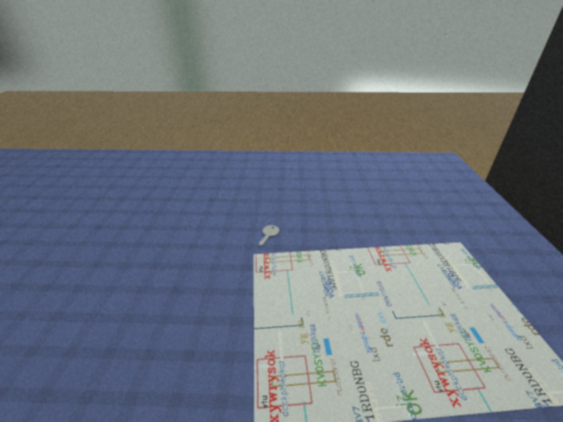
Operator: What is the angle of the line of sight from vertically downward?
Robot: 55 degrees
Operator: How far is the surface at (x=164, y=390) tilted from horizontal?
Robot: 0 degrees
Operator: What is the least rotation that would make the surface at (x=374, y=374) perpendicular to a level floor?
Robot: 90 degrees
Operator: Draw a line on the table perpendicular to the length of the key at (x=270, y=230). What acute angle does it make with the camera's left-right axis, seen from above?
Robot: 17 degrees
